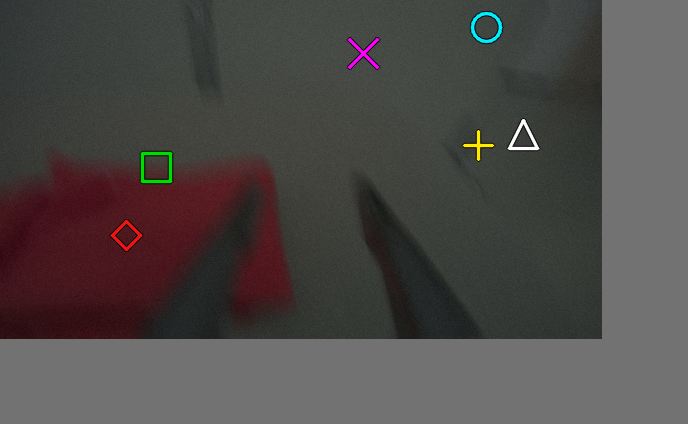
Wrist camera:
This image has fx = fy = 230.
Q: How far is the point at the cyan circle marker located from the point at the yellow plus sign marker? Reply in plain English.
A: About 1067 mm apart.
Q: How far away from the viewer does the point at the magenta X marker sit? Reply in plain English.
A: The point at the magenta X marker sits about 718 mm away.
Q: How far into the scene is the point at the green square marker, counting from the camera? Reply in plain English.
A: 256 mm or so.
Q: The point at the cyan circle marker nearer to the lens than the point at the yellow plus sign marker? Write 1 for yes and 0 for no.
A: 1
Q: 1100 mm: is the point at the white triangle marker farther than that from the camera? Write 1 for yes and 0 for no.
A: 1
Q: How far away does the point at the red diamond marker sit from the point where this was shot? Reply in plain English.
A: Looks like 152 mm.
